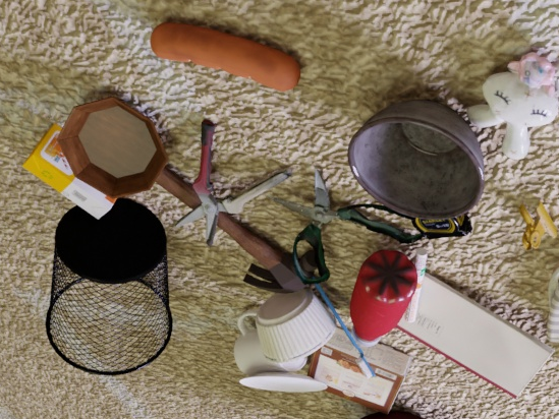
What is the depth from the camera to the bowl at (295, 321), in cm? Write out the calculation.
Edge pixels: (257, 334), (330, 315)
Physical size parallel to the image plane ~ 10.7 cm
Apparent size = sqrt((330 - 257)**2 + (334 - 315)**2) = 75 px
Focal length ~ 930 px
Depth = focal length * physical size / apparent size = 930 * 10.7 / 75 = 132.7 cm
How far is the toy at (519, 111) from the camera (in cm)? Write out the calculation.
Edge pixels: (542, 49), (480, 128)
Physical size parallel to the image plane ~ 9.6 cm
Apparent size = sqrt((542 - 480)**2 + (128 - 49)**2) = 100 px
Depth = focal length * physical size / apparent size = 930 * 9.6 / 100 = 89.3 cm
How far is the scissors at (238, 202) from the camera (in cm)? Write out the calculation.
Edge pixels: (175, 226), (290, 172)
Physical size parallel to the image plane ~ 15.7 cm
Apparent size = sqrt((290 - 175)**2 + (226 - 172)**2) = 127 px
Depth = focal length * physical size / apparent size = 930 * 15.7 / 127 = 115.0 cm
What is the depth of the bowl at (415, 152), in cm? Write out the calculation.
Edge pixels: (347, 158), (483, 158)
Physical size parallel to the image plane ~ 14.1 cm
Apparent size = 483 - 347 = 136 px
Depth = focal length * physical size / apparent size = 930 * 14.1 / 136 = 96.4 cm
